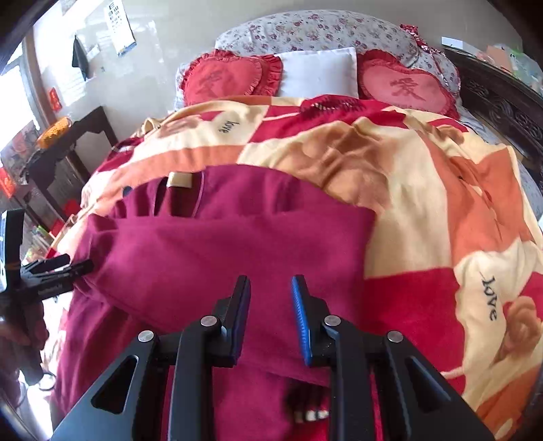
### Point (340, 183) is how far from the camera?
Approximately 19.7 cm

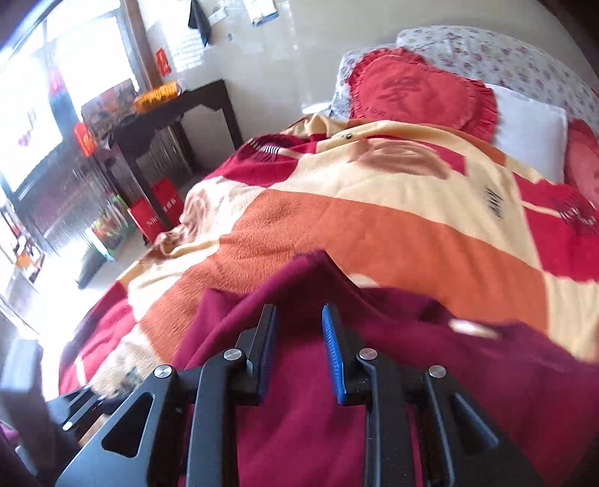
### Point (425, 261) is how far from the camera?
Approximately 16.0 cm

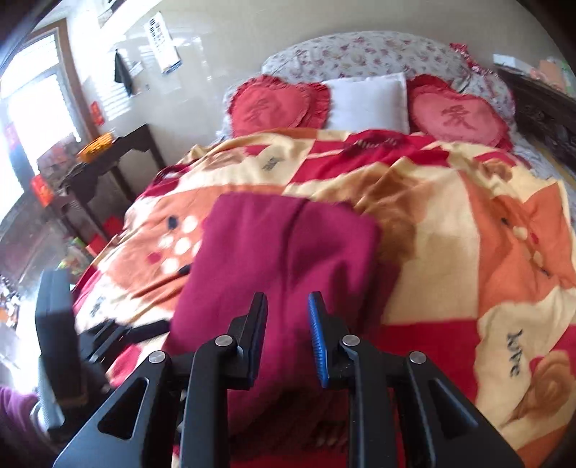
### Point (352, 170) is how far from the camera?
Approximately 31.2 cm

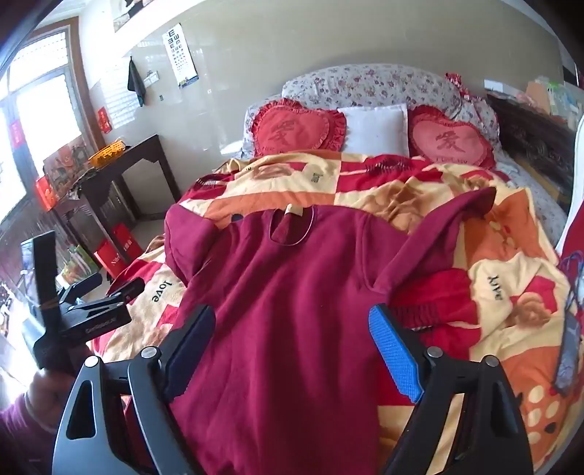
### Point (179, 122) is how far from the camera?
Approximately 137.3 cm

